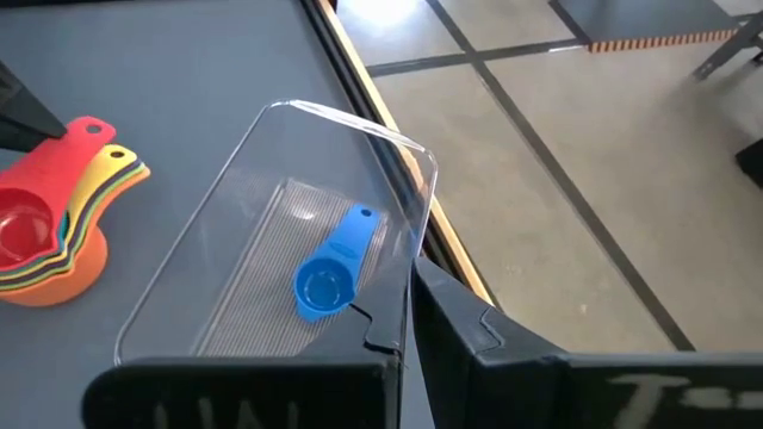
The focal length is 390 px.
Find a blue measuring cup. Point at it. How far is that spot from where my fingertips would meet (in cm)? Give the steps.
Where the fingertips would meet: at (418, 278), depth ~ 10.9 cm
Blue measuring cup: at (327, 274), depth ~ 32.6 cm
Forward = object depth - fingertip depth = 32.6 - 10.9 = 21.7 cm
Right of the fingertips ~ -5.6 cm
Down from the fingertips ~ 3.4 cm
Total distance = sqrt(forward**2 + right**2 + down**2) = sqrt(21.7**2 + (-5.6)**2 + 3.4**2) = 22.7 cm
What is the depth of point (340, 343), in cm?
6.1
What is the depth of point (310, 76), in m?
0.475
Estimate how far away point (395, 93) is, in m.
1.556
